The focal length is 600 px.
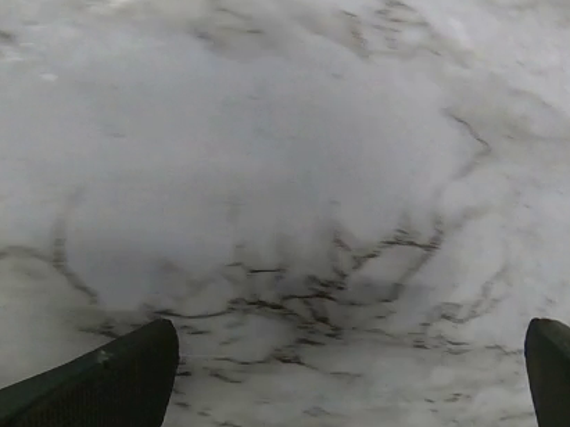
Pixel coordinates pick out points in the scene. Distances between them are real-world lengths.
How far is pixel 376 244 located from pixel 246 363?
0.155 ft

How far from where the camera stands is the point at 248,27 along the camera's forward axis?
0.470ft

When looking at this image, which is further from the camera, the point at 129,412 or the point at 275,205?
the point at 275,205

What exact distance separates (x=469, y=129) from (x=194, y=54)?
0.07 meters

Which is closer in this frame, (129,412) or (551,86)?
(129,412)

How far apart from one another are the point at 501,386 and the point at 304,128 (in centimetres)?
10.0

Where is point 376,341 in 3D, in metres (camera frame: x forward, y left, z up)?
(0.166, -0.026, -0.036)

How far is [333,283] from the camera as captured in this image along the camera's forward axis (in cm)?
16.1

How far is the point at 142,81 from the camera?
5.62 inches

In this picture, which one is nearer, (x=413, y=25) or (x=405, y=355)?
(x=413, y=25)

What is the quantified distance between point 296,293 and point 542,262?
0.07 metres

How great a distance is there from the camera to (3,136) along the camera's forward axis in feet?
0.47

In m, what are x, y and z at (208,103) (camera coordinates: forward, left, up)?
(0.146, 0.017, 0.025)

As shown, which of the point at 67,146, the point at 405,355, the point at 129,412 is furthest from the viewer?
the point at 405,355

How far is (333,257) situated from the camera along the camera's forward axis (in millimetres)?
159

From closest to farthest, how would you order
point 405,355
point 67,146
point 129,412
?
point 129,412, point 67,146, point 405,355

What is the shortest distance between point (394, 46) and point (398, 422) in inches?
4.21

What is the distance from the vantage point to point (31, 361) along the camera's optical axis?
15.4 cm

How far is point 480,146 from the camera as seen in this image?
15.7 cm

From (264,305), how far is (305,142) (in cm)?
4.4

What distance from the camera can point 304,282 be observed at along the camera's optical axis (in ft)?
0.52

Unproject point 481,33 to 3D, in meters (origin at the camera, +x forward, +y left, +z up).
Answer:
(0.151, -0.050, 0.046)

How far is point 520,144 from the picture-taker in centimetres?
15.9
